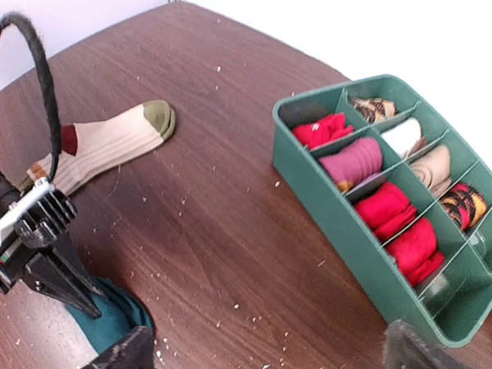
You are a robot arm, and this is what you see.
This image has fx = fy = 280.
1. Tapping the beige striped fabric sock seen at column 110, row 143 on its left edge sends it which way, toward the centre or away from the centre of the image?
toward the centre
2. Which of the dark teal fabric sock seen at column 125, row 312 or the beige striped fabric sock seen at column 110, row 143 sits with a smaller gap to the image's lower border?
the dark teal fabric sock
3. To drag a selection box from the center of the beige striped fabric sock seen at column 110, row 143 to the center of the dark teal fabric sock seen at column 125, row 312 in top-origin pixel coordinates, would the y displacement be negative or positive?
positive
